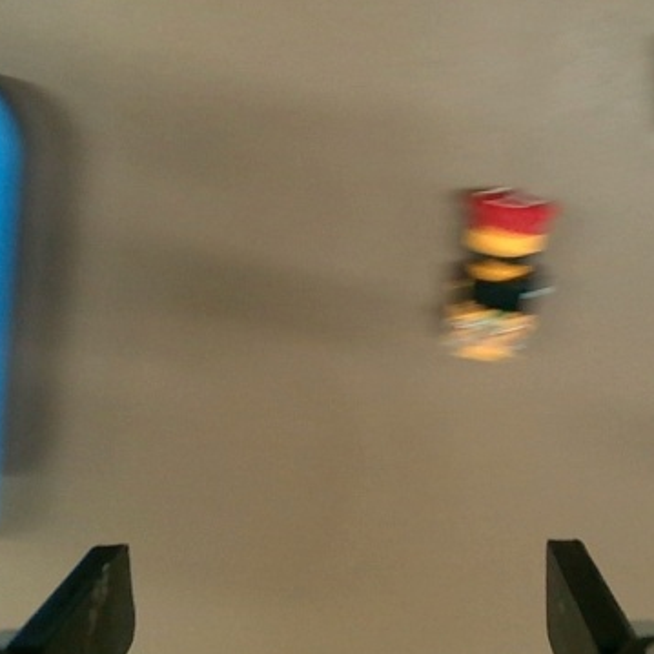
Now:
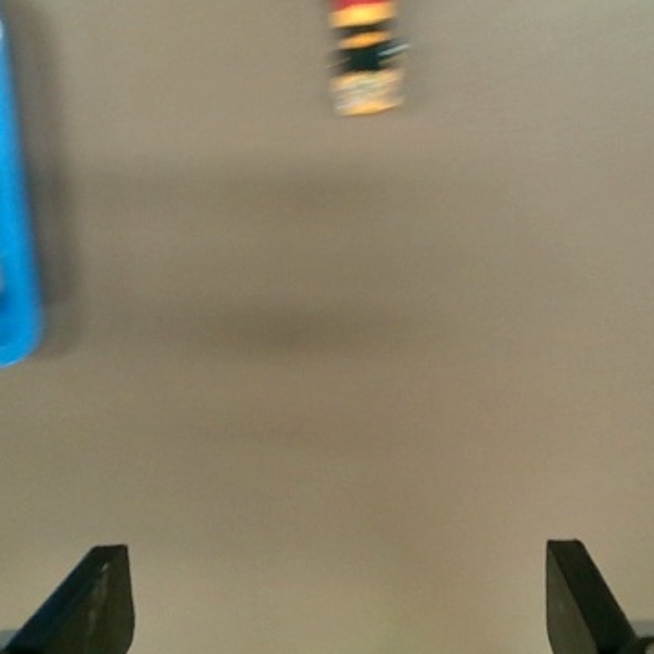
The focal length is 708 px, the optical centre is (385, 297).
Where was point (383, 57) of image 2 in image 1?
[520, 296]
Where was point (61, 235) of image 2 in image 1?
[41, 397]
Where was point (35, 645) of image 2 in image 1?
on the gripper
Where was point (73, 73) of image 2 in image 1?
[104, 210]
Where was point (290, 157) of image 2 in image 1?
[363, 371]
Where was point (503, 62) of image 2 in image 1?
out of view
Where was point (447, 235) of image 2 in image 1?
[534, 498]
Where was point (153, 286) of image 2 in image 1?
[150, 480]
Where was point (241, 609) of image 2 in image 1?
out of view
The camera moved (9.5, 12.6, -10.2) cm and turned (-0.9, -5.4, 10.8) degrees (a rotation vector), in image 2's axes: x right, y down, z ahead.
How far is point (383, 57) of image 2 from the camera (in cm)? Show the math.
Same point in image 1: (520, 296)
Lens distortion: small
Corrected for the turn = (520, 296) rotated by (0.9, 5.4, -10.8) degrees = (587, 253)
Shift in x = 587 - 383 = 204 px
Pixels from centre = 587 - 385 = 202 px
Depth = (focal length * move right - pixels from centre * move ahead) / shift = (708 * 9.5 - 202 * (-10.2)) / 204 = (6726 - (-2060.4)) / 204 = 8786.4 / 204 = 43.1 cm
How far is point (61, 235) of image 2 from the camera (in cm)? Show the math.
Same point in image 1: (41, 397)
Lens distortion: small
Corrected for the turn = (41, 397) rotated by (0.9, 5.4, -10.8) degrees = (143, 436)
Shift in y = 436 - 235 = 201 px
Pixels from centre = 436 - 297 = 139 px
Depth = (focal length * move down - pixels from centre * move ahead) / shift = (708 * 12.6 - 139 * (-10.2)) / 201 = (8920.8 - (-1417.8)) / 201 = 10338.6 / 201 = 51.4 cm
